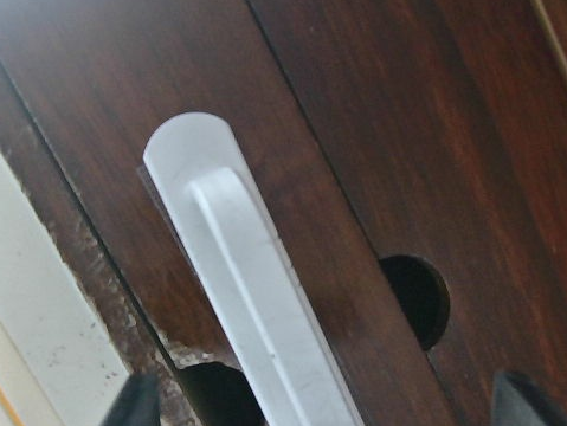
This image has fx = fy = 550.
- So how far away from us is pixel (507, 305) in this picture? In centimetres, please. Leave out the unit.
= 20.7
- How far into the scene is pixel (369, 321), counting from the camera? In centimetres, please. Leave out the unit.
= 19.4
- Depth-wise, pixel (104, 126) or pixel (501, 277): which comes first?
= pixel (104, 126)
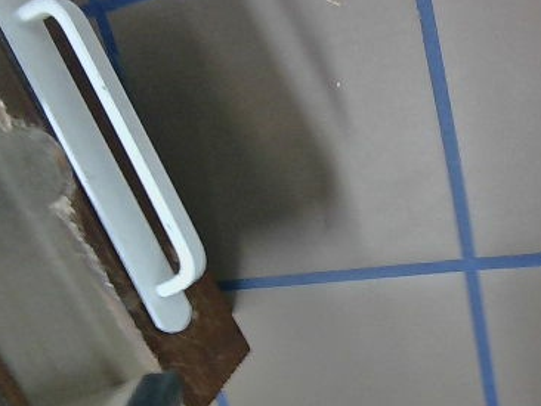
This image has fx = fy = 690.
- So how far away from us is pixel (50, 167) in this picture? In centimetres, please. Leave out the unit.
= 37.2
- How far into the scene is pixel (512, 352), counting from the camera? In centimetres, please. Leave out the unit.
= 48.8
